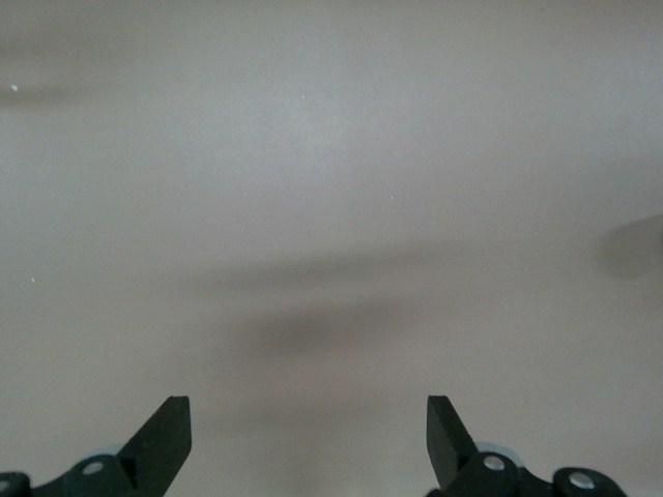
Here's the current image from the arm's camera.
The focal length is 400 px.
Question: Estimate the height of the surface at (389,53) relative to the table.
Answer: Approximately 0.0 centimeters.

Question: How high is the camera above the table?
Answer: Approximately 53.6 centimeters.

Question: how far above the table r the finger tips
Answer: Approximately 38.8 centimeters.

